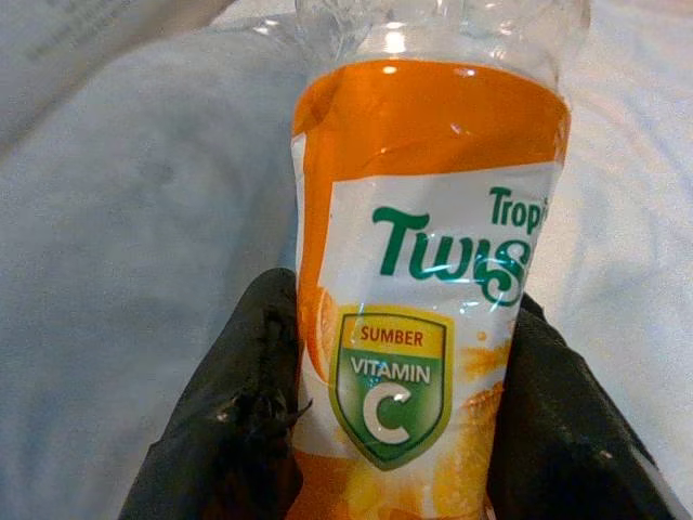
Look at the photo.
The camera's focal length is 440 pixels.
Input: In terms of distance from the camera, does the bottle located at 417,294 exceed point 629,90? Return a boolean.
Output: False
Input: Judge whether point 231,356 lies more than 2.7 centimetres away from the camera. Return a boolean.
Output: True
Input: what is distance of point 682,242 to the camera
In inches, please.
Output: 9 inches
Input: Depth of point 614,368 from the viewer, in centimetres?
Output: 20 centimetres
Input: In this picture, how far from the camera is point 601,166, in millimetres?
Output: 274 millimetres
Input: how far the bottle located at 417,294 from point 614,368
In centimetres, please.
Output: 18 centimetres
